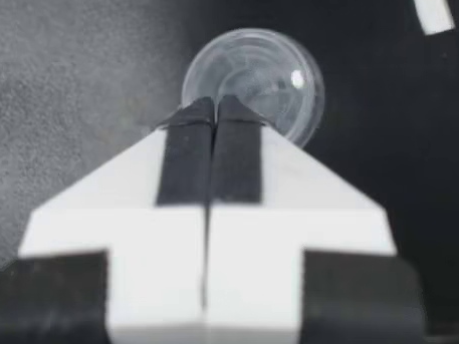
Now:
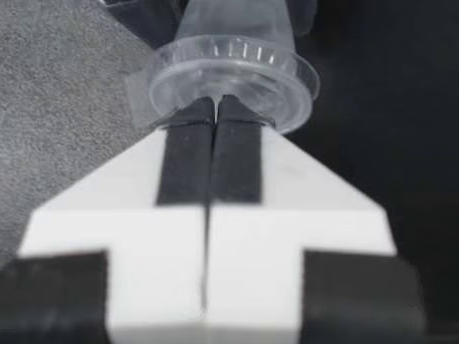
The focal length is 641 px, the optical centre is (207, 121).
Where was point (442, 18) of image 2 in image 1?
[403, 95]
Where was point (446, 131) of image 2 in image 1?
[402, 187]
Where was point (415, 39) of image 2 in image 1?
[380, 110]
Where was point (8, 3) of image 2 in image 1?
[40, 55]
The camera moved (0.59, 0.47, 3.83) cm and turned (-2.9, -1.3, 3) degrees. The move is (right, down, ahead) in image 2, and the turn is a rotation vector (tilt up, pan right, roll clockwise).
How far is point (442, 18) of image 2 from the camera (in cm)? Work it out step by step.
Match in image 1: (403, 95)
Lens distortion: small
Corrected for the turn = (403, 95) rotated by (2.9, 1.3, -3) degrees = (417, 51)
Disparity in y = 51 − 18 = 33 px
Pixels from centre = 51 − 121 = -70 px
Depth = (focal length × move down − pixels from centre × move ahead) ÷ disparity = (641 × 0.47 − (-70) × 3.83) ÷ 33 = (301.27 − (-268.1)) ÷ 33 = 569.37 ÷ 33 = 17.3 cm
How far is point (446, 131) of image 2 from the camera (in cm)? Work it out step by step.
Match in image 1: (402, 187)
Lens distortion: small
Corrected for the turn = (402, 187) rotated by (2.9, 1.3, -3) degrees = (420, 144)
Disparity in x = 420 − 446 = -26 px
Pixels from centre = 420 − 207 = 213 px
Depth = (focal length × move right − pixels from centre × move ahead) ÷ disparity = (641 × 0.59 − 213 × 3.83) ÷ (-26) = (378.19 − 815.79) ÷ (-26) = -437.6 ÷ (-26) = 16.8 cm
